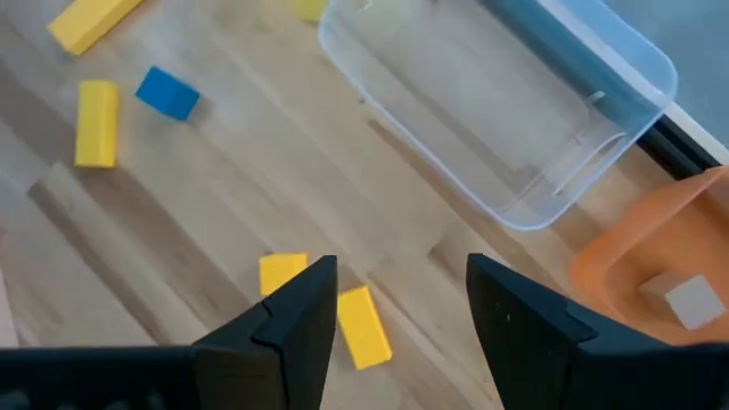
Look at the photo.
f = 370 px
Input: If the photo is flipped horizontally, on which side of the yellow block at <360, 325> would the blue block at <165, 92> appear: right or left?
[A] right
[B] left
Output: [A]
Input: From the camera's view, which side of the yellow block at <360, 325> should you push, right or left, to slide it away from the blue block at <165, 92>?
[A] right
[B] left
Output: [B]
